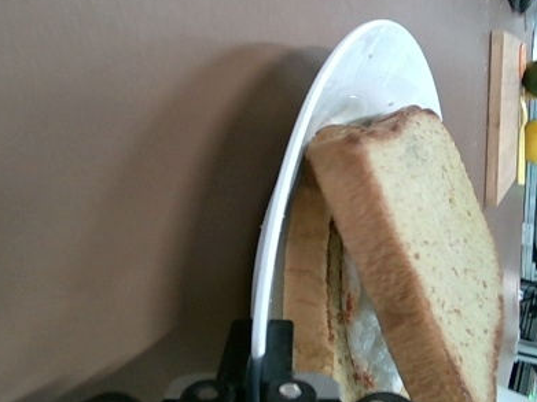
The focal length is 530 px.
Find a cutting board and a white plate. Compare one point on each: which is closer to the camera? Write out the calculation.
Cutting board: pixel (504, 81), depth ≈ 73.8 cm
White plate: pixel (376, 72), depth ≈ 22.8 cm
Comparison: 22.8 < 73.8
Closer to the camera: white plate
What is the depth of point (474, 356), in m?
0.18
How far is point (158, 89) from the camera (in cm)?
14.9
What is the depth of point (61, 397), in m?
0.12
